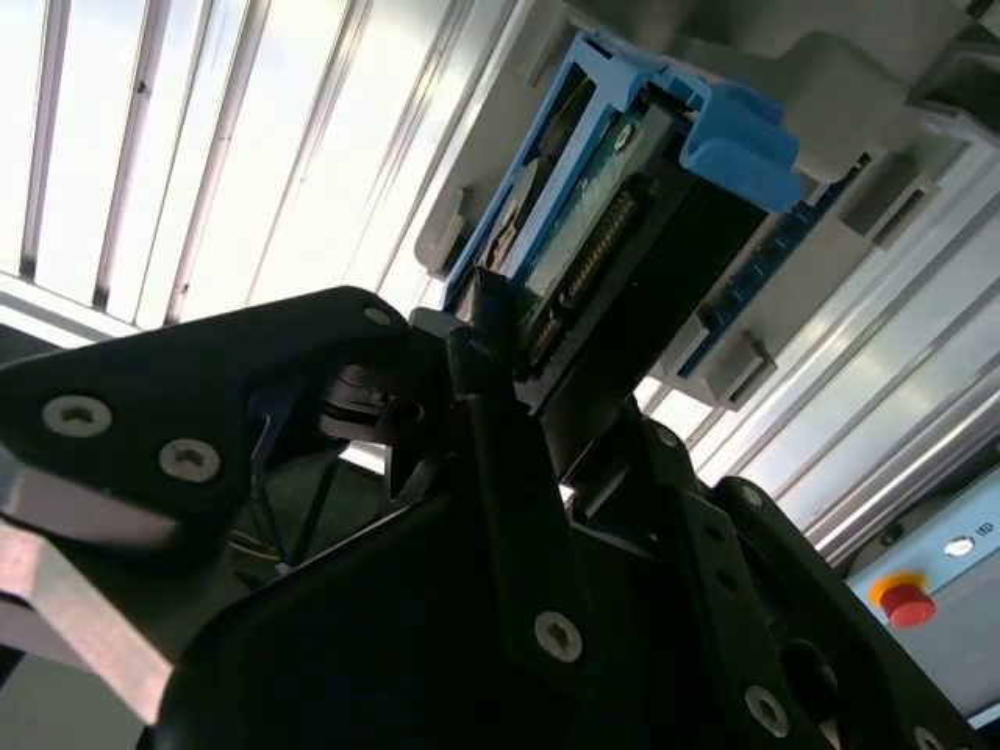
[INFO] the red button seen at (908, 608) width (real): 1 inch
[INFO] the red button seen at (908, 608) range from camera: 15 inches
